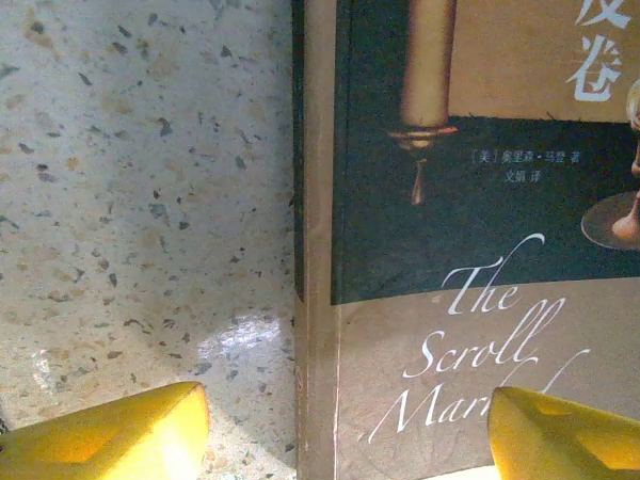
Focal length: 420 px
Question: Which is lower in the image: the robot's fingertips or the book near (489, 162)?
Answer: The robot's fingertips are lower in the image.

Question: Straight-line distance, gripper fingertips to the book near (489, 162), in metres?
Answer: I estimate 0.067 m.

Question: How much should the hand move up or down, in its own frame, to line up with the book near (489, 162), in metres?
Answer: Shift 0.047 m up.

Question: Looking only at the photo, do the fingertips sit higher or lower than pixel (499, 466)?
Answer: The fingertips are higher in the photo.

